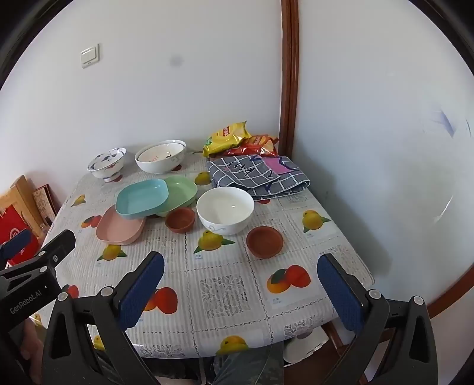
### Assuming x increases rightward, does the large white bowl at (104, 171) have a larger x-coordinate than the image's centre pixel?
No.

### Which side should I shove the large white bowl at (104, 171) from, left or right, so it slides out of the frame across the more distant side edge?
Left.

